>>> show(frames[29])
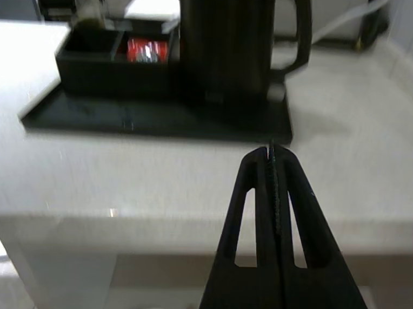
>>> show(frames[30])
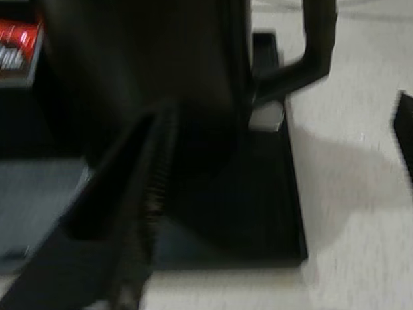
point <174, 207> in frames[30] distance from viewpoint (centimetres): 30.7
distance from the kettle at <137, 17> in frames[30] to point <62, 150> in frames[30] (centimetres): 16.0
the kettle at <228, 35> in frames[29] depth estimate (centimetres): 44.2
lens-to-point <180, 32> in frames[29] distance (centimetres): 48.9
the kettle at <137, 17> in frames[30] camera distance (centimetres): 21.7
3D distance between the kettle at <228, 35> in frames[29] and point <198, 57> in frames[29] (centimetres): 5.3
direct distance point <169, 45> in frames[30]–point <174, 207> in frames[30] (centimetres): 12.0
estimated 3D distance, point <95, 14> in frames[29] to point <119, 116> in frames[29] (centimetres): 18.6
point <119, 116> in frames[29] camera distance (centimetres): 50.2
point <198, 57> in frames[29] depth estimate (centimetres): 47.3
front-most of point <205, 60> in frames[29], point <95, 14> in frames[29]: point <205, 60> in frames[29]
